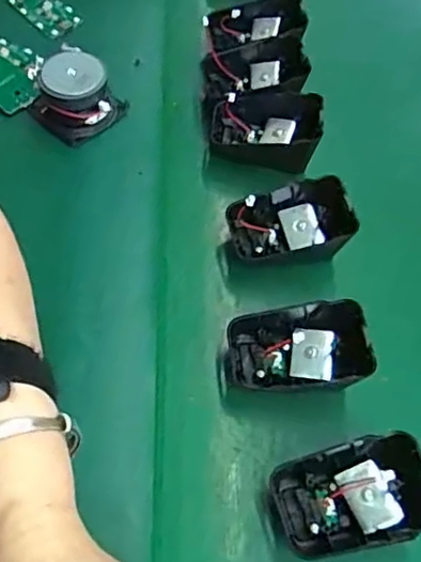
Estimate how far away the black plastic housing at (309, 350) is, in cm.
32.4
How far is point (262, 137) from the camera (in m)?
0.39
